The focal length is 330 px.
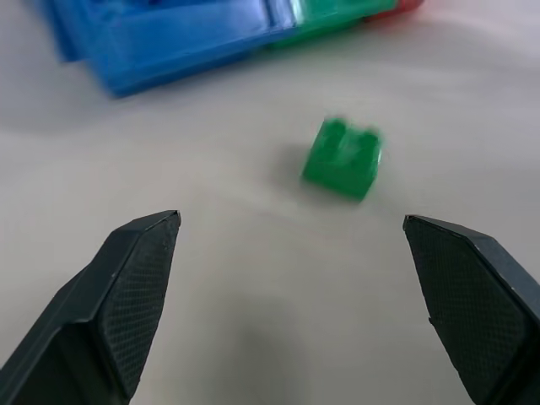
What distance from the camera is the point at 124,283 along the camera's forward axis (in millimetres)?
64

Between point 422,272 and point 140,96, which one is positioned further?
point 140,96

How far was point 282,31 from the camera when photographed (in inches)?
7.64

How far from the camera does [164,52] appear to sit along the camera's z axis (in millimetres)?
157

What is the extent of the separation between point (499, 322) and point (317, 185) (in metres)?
0.114

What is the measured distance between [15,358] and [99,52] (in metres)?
0.153

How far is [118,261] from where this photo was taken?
0.065 meters

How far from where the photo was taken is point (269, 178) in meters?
0.169

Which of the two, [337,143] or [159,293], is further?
[337,143]

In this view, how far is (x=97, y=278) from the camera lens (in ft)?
0.203

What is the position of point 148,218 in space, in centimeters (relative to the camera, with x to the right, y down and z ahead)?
(-3.1, 0.4, 8.6)

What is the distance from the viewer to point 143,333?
2.85 inches

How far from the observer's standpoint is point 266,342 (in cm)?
10.7

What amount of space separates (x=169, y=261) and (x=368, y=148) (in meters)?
0.110

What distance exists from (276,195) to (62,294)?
112 mm

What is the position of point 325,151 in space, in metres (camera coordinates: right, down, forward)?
(0.027, -0.025, 0.158)

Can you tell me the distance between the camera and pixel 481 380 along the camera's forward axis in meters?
0.066

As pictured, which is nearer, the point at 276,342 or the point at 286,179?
the point at 276,342

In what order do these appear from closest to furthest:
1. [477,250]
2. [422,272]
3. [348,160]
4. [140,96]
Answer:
[477,250] → [422,272] → [348,160] → [140,96]

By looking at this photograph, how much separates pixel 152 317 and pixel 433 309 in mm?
70

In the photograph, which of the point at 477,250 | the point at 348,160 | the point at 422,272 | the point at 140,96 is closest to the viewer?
the point at 477,250

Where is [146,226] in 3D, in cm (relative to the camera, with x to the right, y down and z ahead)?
(-2.8, 0.5, 7.7)

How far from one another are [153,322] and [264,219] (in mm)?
80
